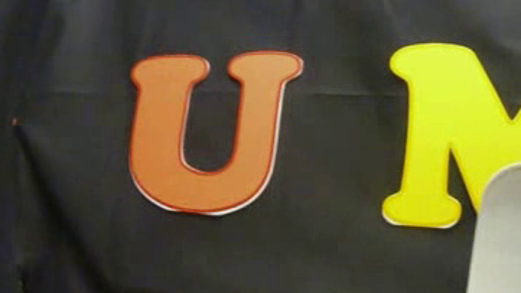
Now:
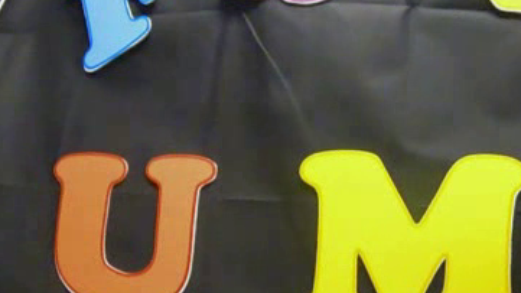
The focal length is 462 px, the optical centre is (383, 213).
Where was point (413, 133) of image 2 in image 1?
[508, 30]
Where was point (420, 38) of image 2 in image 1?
out of view
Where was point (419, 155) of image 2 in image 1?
[515, 51]
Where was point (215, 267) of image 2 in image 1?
[299, 164]
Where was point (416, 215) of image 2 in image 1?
[511, 112]
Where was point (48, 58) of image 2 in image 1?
out of view
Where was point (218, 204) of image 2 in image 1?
[304, 99]
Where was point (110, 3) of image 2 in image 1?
out of view
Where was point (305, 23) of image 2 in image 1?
out of view
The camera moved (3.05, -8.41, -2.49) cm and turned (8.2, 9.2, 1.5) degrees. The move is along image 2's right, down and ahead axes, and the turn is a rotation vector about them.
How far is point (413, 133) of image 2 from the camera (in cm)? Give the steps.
In image 1: (508, 30)
Lens distortion: too large to triangulate
Depth ≈ 79.2 cm
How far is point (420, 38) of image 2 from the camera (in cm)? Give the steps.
In image 1: out of view, so can't triangulate
Depth ≈ 80.9 cm
